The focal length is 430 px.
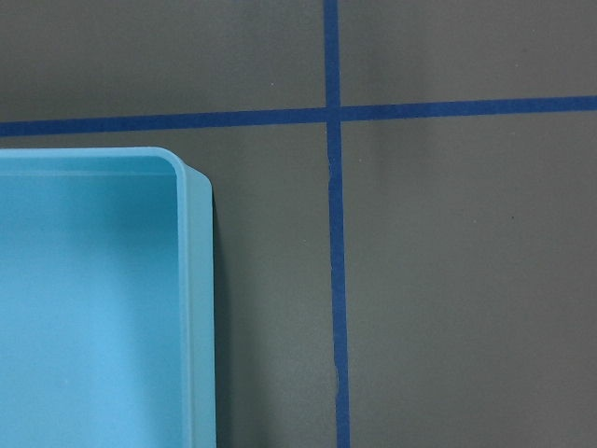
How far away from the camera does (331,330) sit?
1.056 ft

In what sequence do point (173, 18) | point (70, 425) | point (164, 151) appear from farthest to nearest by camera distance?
point (70, 425) > point (173, 18) > point (164, 151)

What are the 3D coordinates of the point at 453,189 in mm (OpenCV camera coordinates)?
(113, -24, 312)

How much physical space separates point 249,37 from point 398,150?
0.133 metres

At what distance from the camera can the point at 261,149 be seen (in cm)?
31.1

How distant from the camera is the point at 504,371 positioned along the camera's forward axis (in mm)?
323

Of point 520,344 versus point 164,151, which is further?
point 520,344

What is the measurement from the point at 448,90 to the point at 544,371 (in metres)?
0.222

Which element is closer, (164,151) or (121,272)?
(164,151)

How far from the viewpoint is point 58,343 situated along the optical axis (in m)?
0.320

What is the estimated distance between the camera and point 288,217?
315mm

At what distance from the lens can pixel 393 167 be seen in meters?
0.311

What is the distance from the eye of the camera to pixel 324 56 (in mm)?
305

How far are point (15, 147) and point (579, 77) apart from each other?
0.409 meters

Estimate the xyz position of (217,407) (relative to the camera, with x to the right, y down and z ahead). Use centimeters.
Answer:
(-6.2, 14.1, 32.7)

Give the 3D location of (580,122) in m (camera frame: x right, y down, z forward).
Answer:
(0.202, -0.072, 0.307)

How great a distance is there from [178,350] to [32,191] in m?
0.157

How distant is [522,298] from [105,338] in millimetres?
311

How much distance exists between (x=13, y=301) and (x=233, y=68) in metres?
0.235

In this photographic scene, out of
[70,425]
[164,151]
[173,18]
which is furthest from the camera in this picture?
[70,425]

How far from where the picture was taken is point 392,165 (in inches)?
12.25

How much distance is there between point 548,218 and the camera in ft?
1.028

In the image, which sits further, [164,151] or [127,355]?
[127,355]
